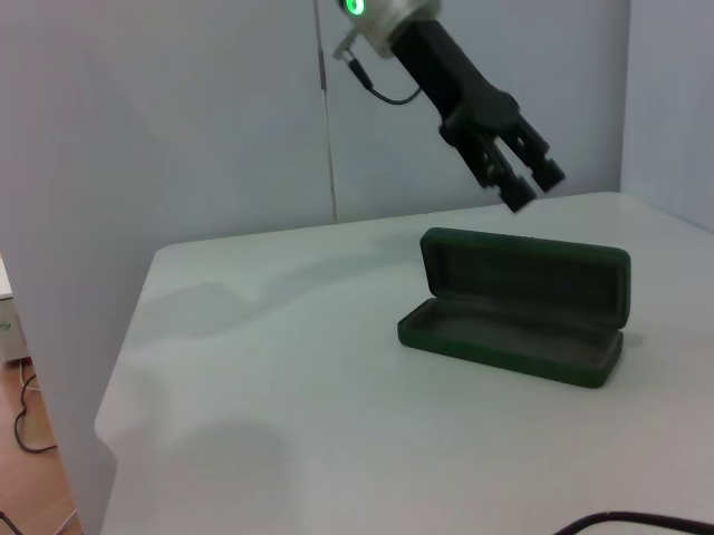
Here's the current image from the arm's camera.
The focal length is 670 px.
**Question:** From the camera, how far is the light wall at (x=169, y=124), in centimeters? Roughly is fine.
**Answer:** That's 75 cm.

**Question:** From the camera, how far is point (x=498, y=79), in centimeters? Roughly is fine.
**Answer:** That's 80 cm.

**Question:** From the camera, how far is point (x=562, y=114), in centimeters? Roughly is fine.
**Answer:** That's 84 cm.

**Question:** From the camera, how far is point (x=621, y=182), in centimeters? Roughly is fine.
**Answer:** That's 87 cm.

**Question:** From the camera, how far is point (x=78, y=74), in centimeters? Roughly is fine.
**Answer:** That's 71 cm.

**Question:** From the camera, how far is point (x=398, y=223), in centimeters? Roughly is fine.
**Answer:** That's 81 cm.

